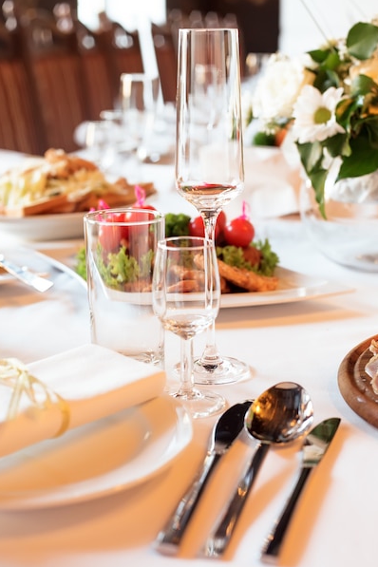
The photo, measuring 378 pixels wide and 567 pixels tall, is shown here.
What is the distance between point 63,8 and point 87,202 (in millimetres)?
3841

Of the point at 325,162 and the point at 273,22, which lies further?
the point at 273,22

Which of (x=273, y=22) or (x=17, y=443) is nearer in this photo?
(x=17, y=443)

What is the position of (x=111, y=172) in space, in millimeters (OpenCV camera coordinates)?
(-189, -271, 2025)

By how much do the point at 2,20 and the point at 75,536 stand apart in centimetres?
627

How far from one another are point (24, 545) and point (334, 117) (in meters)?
0.82

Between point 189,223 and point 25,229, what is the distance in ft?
1.12

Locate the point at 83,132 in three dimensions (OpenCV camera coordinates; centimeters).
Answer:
(-37, -52, 286)

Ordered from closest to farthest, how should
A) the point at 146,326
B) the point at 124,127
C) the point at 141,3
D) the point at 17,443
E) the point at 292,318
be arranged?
the point at 17,443 → the point at 146,326 → the point at 292,318 → the point at 124,127 → the point at 141,3

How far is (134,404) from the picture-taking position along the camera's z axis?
2.40 ft

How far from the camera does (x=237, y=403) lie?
818 millimetres

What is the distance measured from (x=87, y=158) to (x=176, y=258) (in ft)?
5.06

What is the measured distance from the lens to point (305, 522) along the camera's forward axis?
0.62m

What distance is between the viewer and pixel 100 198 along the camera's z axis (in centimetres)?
159

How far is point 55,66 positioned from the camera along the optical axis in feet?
10.8

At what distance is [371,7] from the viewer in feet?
25.5

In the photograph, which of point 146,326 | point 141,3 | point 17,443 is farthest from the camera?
point 141,3

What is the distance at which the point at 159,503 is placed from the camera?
0.65m

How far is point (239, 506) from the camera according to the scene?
0.63 m

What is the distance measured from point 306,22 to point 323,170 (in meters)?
6.76

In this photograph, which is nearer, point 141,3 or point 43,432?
point 43,432

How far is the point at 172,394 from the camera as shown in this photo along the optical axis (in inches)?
33.7

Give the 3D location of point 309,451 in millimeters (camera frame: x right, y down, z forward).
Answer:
(105, 146, 722)
